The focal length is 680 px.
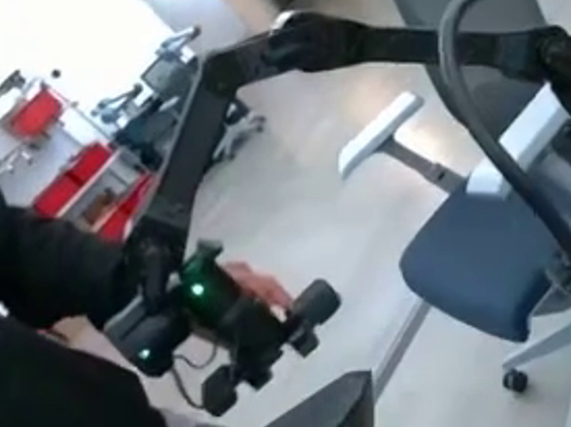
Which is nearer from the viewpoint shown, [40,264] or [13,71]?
[40,264]

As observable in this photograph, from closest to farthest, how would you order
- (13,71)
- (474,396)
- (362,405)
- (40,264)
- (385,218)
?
(362,405) < (40,264) < (474,396) < (385,218) < (13,71)

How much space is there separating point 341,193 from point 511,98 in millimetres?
2605

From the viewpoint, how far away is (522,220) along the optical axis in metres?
1.281

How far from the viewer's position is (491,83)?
52.81 inches

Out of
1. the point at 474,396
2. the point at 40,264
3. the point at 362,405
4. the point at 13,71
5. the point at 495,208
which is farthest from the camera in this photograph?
the point at 13,71

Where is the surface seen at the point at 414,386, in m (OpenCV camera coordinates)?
(0.413, 0.559, 2.095)

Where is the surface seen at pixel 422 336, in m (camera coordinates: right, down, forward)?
(0.474, 0.427, 2.265)

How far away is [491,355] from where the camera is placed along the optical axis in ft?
6.250

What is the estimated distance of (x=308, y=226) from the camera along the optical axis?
3919 millimetres

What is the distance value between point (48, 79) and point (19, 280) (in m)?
4.651

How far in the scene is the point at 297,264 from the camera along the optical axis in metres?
3.646

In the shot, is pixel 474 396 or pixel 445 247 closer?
pixel 445 247

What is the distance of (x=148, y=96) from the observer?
17.201ft

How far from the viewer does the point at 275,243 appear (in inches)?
163.12

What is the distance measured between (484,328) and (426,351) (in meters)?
0.990

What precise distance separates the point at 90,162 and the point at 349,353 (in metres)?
2.967

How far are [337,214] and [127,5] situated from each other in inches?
104.41

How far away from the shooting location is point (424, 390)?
2038 millimetres

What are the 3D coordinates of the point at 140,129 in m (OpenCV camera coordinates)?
(-0.975, -0.577, 5.145)

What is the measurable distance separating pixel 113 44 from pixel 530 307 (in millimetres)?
4679

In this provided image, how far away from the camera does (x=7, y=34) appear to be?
5029 mm

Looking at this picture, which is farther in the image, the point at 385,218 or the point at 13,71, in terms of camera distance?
the point at 13,71
